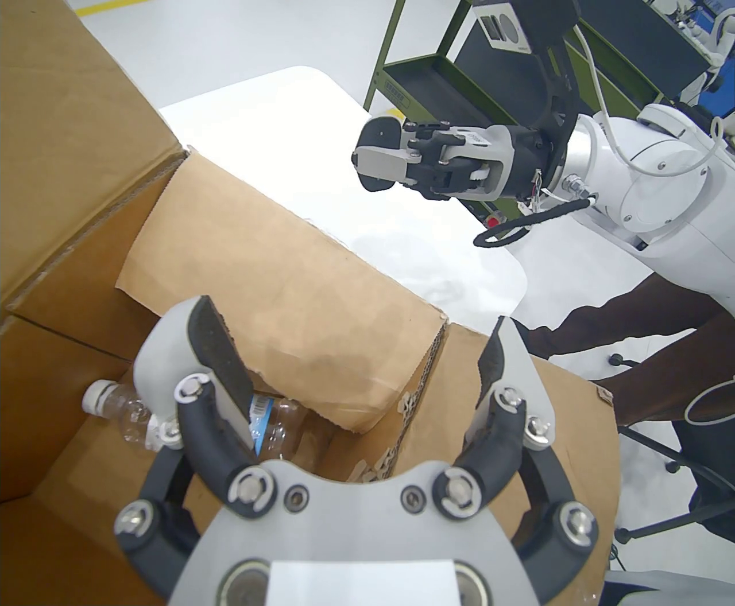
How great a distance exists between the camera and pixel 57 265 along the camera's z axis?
150 mm

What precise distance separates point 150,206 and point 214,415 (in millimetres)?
197

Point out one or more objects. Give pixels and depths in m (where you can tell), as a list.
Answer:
- green shelf cart (460,74): 0.981 m
- clear plastic bottle (116,407)

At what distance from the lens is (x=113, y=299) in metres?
0.21

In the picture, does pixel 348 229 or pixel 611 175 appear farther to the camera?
pixel 348 229

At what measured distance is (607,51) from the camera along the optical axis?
65.7cm

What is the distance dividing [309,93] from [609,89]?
62.0 cm

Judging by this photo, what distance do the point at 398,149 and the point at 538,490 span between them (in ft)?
0.75

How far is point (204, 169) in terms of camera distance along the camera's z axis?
198 millimetres

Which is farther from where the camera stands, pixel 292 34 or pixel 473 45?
pixel 292 34

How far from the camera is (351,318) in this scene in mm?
206

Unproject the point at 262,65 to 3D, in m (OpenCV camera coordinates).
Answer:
(-0.504, -1.262, 1.369)

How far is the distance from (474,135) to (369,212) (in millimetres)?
234

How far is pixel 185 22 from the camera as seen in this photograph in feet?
4.38

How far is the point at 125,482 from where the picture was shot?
24.3 centimetres

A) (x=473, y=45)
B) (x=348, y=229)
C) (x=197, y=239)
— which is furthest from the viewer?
(x=473, y=45)

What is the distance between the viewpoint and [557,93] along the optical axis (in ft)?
0.60

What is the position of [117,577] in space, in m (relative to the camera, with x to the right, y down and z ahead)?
(-0.213, 0.239, 0.210)
